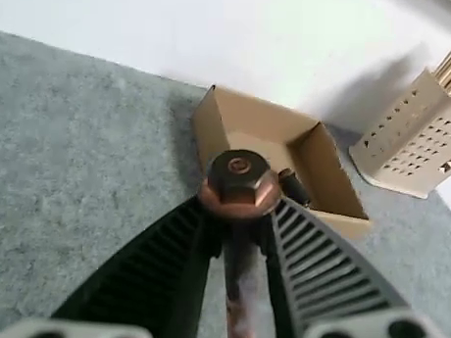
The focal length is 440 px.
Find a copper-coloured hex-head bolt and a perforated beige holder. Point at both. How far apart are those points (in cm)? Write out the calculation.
Copper-coloured hex-head bolt: pixel (240, 189), depth ≈ 11.3 cm
Perforated beige holder: pixel (438, 125), depth ≈ 54.2 cm
Gap in the image plane ≈ 22.8 cm
Depth gap = 54.2 - 11.3 = 42.9 cm
Distance = sqrt(gap in the image plane^2 + depth gap^2) = sqrt(22.8^2 + 42.9^2) = 48.6 cm
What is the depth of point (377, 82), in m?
0.625
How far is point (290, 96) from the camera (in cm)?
59.2
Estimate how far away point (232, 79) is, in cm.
54.0
